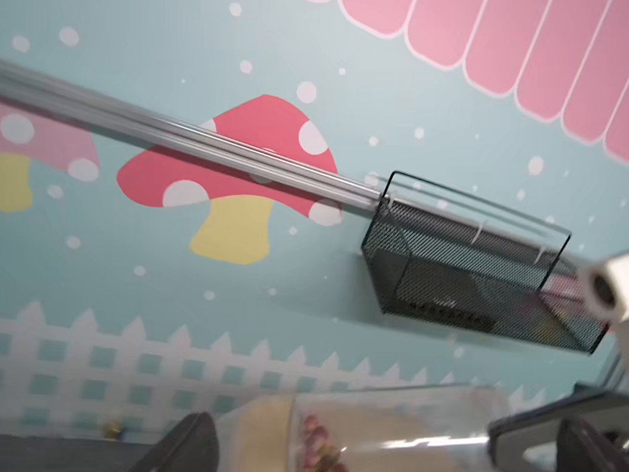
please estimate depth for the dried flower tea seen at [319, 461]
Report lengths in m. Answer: 0.214
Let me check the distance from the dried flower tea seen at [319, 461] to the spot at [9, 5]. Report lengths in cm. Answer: 54.3
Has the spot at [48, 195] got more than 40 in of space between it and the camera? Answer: No
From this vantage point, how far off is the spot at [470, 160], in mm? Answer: 635
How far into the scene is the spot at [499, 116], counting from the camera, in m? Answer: 0.617
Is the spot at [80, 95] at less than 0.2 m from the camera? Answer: No
